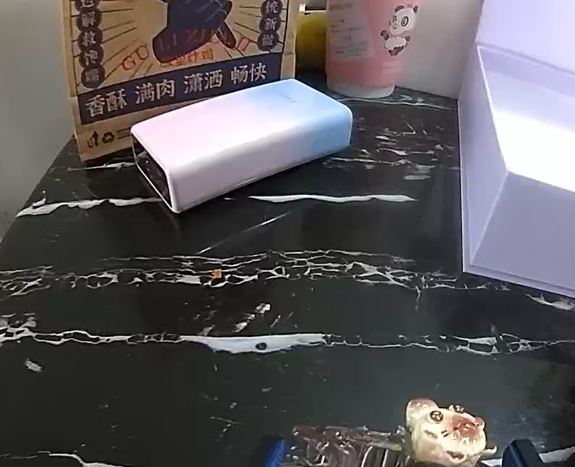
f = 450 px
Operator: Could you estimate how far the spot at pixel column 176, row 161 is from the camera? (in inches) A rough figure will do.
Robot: 9 in
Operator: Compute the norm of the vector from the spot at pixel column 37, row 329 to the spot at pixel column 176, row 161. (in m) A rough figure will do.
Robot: 0.10 m
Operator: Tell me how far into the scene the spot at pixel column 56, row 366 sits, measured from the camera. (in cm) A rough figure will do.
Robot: 17 cm
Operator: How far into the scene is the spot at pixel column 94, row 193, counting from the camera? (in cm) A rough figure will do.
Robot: 26 cm
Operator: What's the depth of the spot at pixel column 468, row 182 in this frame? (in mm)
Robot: 244 mm
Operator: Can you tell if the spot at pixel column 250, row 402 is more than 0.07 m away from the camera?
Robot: yes
